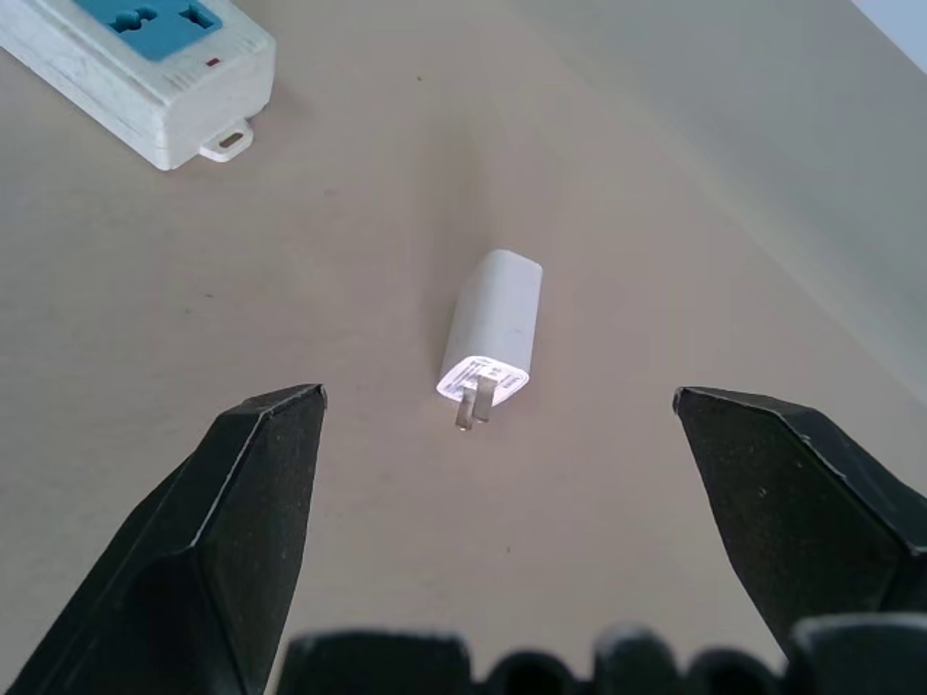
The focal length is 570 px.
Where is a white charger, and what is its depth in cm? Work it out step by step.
Location: (490, 343)
Opposite edges: (474, 420), (513, 252)
Size in the image = sqrt((513 - 474)^2 + (420 - 252)^2) = 172 px
Actual size: about 6.2 cm
Distance from the camera = focal length * actual size / size in the image = 570 * 6.2 / 172 = 20.5 cm
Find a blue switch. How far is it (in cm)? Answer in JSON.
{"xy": [160, 28], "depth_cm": 18.5}
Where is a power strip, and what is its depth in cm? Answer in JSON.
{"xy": [171, 73], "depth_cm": 18.2}
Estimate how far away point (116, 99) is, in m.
0.183
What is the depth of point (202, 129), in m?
0.199
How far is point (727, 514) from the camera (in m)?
0.086
